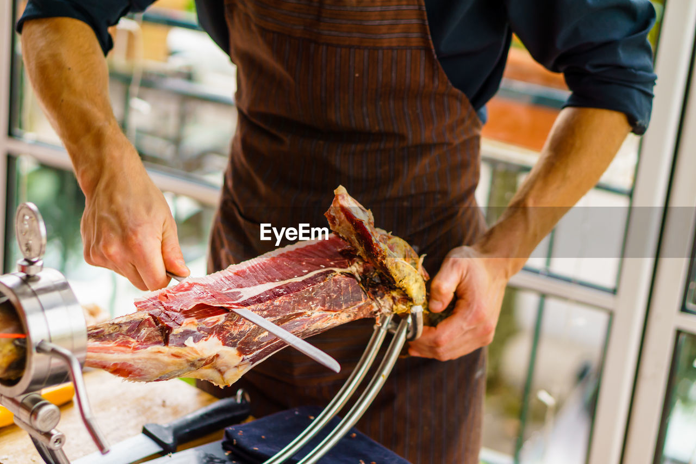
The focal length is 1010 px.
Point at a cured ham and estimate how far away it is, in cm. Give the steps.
Position in the image: (267, 292)
Endpoints: (89, 365), (412, 251)
Size in pixels = sqrt((412 - 89)^2 + (365 - 251)^2) = 343 px
Physical size: about 43.0 cm
Depth = focal length * physical size / size in pixels = 1010 * 43.0 / 343 = 126.6 cm
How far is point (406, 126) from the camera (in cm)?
145.7
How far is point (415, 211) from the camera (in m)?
1.491
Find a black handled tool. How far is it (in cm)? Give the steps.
Position in the image: (174, 433)
Endpoints: (74, 463), (249, 403)
Size in pixels = sqrt((249 - 74)^2 + (463 - 403)^2) = 185 px
Physical size: about 24.0 cm
Depth = focal length * physical size / size in pixels = 1010 * 24.0 / 185 = 131.0 cm
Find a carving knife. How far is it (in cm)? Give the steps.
Position in the image: (281, 334)
Endpoints: (167, 271), (340, 367)
Size in pixels = sqrt((340 - 167)^2 + (367 - 271)^2) = 198 px
Physical size: about 22.1 cm
Depth = focal length * physical size / size in pixels = 1010 * 22.1 / 198 = 112.7 cm
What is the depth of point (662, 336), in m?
1.919
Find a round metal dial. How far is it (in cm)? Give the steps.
Position in the image: (30, 231)
Endpoints: (25, 203), (35, 259)
Size in pixels = sqrt((35 - 25)^2 + (259 - 203)^2) = 57 px
Physical size: about 5.9 cm
Depth = focal length * physical size / size in pixels = 1010 * 5.9 / 57 = 104.5 cm
